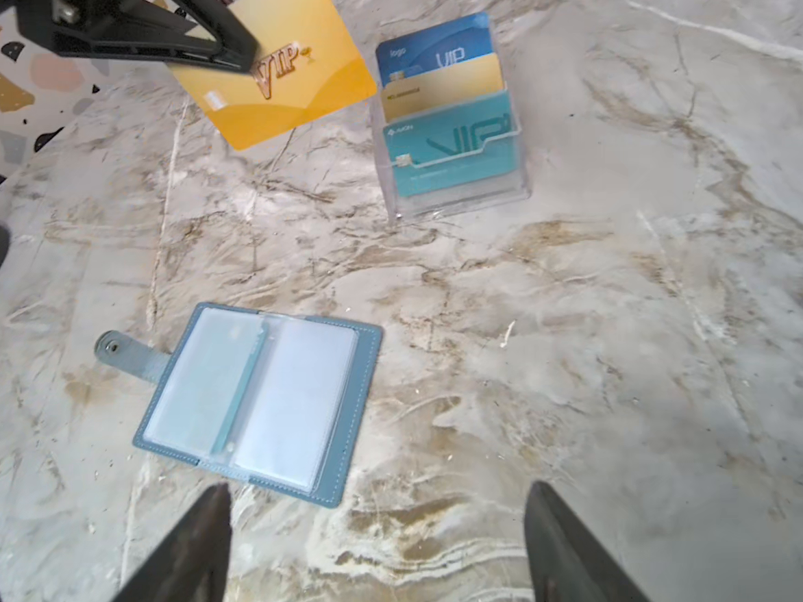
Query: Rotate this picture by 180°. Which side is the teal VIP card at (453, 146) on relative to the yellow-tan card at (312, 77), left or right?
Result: left
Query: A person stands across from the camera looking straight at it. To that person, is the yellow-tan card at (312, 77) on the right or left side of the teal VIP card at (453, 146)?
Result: right
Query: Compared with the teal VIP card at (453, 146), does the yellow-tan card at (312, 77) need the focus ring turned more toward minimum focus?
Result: yes
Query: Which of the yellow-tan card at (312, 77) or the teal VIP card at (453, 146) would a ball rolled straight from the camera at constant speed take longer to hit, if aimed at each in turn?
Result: the teal VIP card
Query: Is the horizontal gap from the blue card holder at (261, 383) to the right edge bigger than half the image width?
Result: yes
